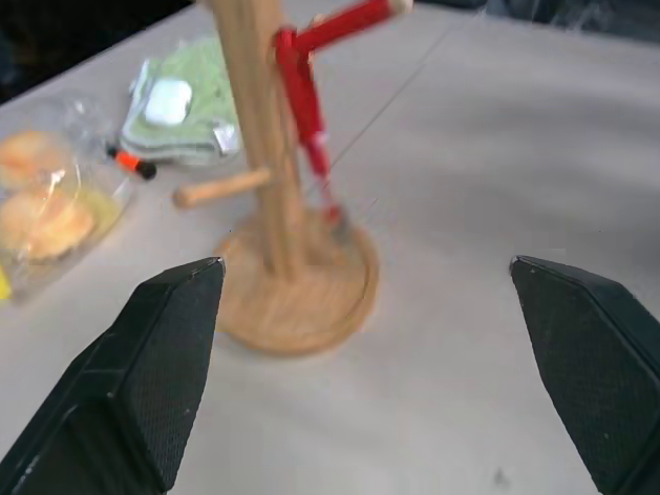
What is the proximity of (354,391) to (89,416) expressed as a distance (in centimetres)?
20.9

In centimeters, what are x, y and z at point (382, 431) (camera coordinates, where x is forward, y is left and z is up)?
(23.2, -2.9, -10.4)

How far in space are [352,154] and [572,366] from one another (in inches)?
13.72

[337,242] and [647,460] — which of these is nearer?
[647,460]

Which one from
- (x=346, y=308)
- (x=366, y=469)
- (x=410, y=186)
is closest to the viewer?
(x=366, y=469)

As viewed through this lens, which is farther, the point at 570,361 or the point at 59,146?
the point at 59,146

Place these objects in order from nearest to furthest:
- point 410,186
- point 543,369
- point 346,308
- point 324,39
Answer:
point 543,369 < point 324,39 < point 346,308 < point 410,186

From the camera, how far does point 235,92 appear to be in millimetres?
198

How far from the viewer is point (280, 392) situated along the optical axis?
0.25m

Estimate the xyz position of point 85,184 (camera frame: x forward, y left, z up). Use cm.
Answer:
(34.7, 20.6, 5.4)

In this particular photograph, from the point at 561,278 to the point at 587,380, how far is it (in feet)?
0.06

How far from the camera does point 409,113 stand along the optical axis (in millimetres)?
451

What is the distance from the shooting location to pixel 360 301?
0.945 ft

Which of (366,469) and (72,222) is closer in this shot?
(366,469)

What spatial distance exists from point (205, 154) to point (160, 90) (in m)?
0.11

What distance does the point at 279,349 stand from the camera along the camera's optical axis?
10.38 inches

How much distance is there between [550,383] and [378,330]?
19.4cm

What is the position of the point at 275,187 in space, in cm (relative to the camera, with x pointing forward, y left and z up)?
(24.2, 3.2, 3.5)

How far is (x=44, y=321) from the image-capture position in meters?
0.29

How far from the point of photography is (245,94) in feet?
0.64

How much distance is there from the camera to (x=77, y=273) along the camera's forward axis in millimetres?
321

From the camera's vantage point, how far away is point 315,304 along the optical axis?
28.3 centimetres

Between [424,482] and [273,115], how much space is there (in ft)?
0.66
